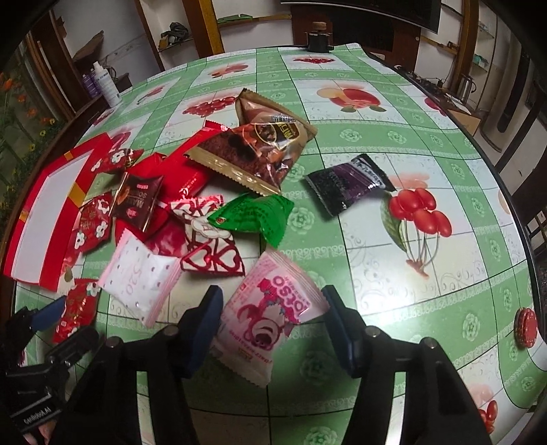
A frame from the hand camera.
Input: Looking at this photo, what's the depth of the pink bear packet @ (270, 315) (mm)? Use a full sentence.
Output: The pink bear packet @ (270, 315) lies at roughly 101 millimeters from the camera.
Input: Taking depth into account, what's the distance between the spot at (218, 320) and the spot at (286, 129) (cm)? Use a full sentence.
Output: The actual distance between the spot at (218, 320) and the spot at (286, 129) is close to 14.8 centimeters.
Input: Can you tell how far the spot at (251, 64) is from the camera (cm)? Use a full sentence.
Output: Looking through the camera, the spot at (251, 64) is about 34.5 centimeters away.
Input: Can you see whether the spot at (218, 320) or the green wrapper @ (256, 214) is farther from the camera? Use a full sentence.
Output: Between the spot at (218, 320) and the green wrapper @ (256, 214), the object deeper in the scene is the green wrapper @ (256, 214).
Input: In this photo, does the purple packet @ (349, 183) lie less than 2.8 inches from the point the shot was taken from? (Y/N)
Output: N
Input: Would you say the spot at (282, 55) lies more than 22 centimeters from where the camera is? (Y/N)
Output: Y
